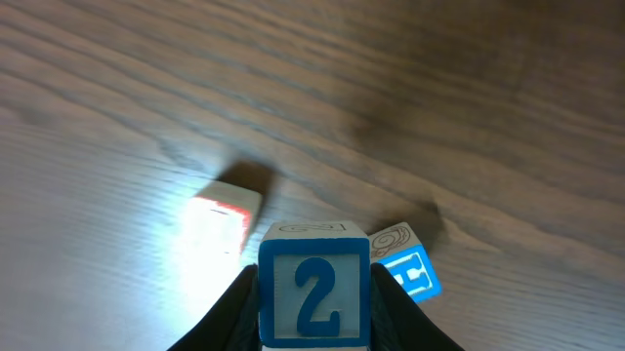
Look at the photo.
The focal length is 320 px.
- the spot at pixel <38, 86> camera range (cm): 17.3
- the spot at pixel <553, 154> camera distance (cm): 17.3
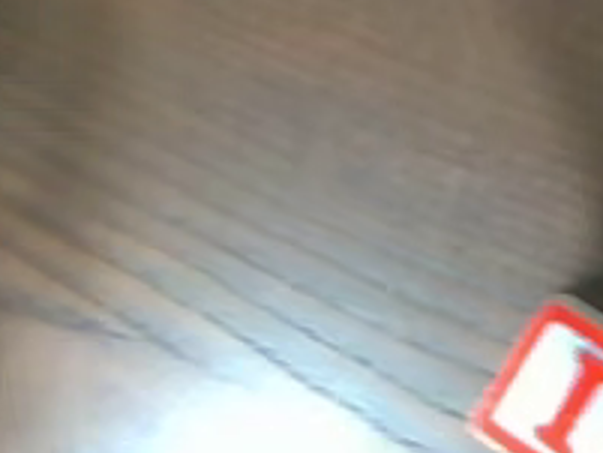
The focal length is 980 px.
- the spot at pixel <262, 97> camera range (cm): 23.5
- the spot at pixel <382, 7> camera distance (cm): 22.6
